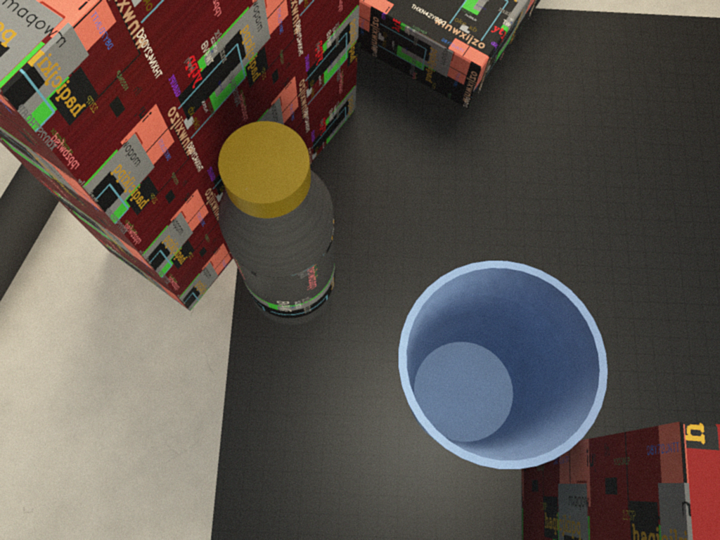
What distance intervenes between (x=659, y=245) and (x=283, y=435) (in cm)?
22.6

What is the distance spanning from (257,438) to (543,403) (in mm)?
139

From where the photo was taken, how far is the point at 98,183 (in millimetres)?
216

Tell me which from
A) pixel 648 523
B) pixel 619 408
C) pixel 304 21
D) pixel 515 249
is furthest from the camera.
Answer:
pixel 515 249

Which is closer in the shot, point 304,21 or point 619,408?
point 304,21

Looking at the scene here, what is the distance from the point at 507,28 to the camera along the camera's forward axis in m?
0.37

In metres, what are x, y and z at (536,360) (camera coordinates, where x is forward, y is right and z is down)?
(0.318, 0.081, 0.042)

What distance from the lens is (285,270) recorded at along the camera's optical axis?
0.27 metres

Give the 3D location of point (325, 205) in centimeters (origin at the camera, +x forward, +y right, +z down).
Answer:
(26.3, -1.3, -2.4)

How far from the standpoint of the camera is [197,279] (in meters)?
0.34

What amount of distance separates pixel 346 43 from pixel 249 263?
12.4 cm

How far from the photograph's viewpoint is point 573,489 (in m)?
0.26

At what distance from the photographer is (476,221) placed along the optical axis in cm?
37.9

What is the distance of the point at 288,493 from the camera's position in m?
0.34

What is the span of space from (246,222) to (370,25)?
0.618 feet

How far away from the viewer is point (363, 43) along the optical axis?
0.40 meters

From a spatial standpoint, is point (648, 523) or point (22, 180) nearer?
point (648, 523)

